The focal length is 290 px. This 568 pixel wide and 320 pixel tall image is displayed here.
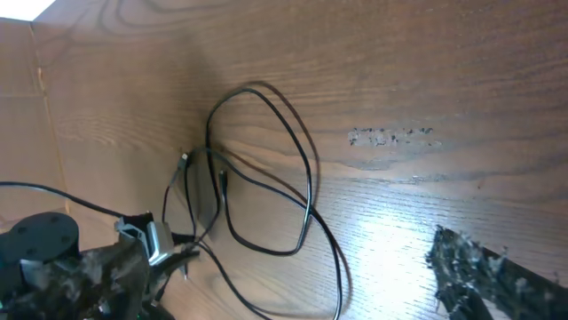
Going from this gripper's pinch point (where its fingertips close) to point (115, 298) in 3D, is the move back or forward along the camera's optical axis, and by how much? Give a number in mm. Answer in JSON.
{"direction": "back", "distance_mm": 17}

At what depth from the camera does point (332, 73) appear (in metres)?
0.278

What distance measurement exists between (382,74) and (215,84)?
0.746ft

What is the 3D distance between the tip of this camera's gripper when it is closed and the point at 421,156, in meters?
0.192

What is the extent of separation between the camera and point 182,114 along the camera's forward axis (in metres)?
0.452

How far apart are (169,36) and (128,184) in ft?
1.185

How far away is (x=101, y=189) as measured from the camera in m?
0.755

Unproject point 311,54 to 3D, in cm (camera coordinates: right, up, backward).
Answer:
(3.1, 10.4, -28.8)

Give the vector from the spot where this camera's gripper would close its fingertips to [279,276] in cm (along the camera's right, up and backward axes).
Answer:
(-0.3, -12.1, -28.8)

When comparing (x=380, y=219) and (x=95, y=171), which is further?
(x=95, y=171)

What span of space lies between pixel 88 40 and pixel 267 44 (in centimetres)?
52.7

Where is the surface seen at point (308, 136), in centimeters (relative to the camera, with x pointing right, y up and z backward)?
(2.9, 2.4, -31.0)

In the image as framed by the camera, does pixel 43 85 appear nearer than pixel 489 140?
No

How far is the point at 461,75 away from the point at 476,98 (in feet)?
0.067

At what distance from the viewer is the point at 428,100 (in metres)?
0.230

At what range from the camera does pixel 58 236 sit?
299 mm

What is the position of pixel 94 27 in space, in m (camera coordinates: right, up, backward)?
(-0.387, 0.272, -0.591)

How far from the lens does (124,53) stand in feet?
1.750

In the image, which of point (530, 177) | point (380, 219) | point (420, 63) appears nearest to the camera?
point (530, 177)

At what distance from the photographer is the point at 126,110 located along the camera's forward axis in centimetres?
57.2

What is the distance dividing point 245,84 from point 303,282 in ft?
0.832

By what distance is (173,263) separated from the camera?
1.324ft

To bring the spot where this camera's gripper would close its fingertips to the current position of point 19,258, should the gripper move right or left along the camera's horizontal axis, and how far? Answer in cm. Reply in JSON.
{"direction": "left", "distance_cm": 24.9}

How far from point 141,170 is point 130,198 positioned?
10.7 centimetres

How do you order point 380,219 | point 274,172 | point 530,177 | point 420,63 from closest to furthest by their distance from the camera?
point 530,177 → point 420,63 → point 380,219 → point 274,172

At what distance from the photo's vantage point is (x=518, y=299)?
0.059 meters

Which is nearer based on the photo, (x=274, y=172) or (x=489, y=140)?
(x=489, y=140)
